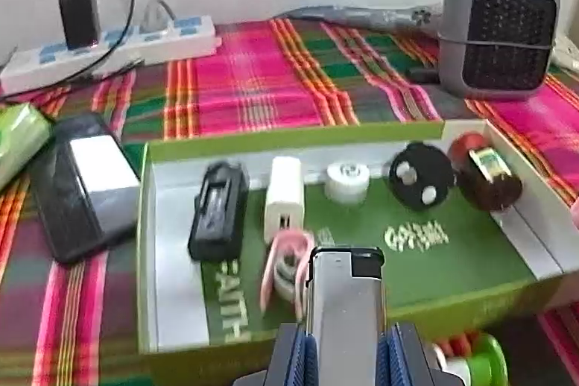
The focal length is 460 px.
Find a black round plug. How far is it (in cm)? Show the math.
Pixel: (422, 173)
Endpoints: (397, 198), (446, 155)
Size in the image = √((446 - 397)² + (198 - 155)²) = 65 px
Real size ≈ 4.2 cm
Distance from the camera = focal length × real size / size in the image = 460 × 4.2 / 65 = 29.7 cm
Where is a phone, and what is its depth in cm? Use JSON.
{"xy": [83, 188], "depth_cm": 27.9}
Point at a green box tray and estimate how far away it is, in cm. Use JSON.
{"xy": [195, 367], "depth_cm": 17.3}
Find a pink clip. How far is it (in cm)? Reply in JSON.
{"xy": [285, 270], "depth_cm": 22.4}
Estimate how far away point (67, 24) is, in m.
0.401
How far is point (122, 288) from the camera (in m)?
0.233
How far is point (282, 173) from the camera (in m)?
0.251
